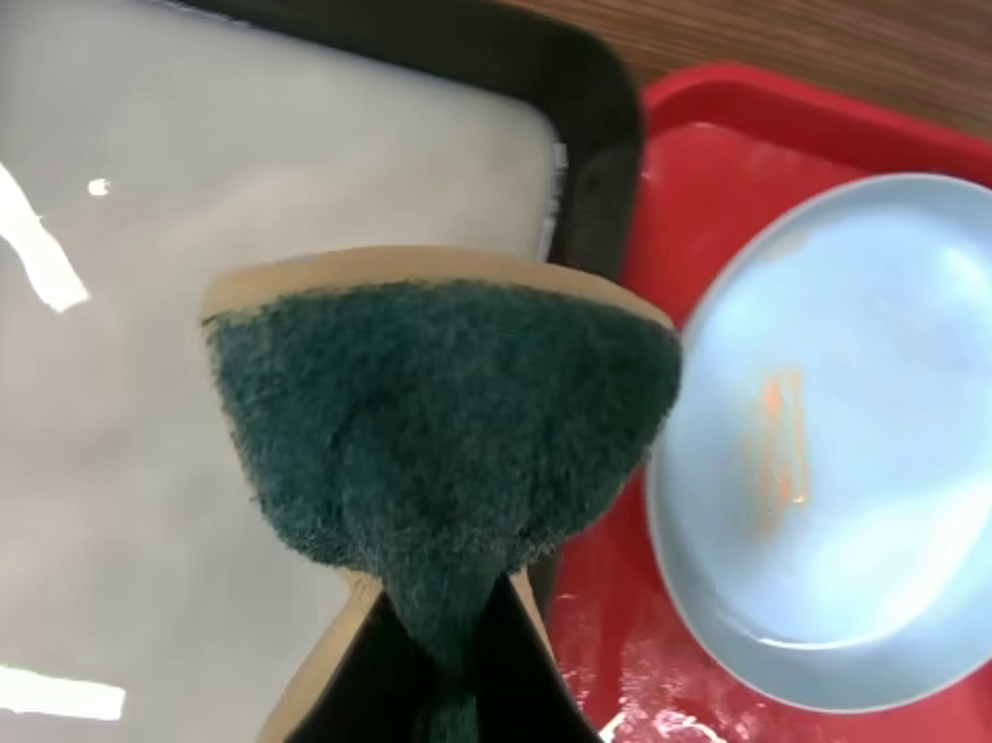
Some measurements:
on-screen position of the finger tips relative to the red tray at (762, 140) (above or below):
below
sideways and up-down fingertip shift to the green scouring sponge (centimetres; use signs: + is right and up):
(+0.1, +4.0)
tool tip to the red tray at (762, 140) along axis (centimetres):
16.3
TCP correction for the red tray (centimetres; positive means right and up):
(+10.4, +4.3)
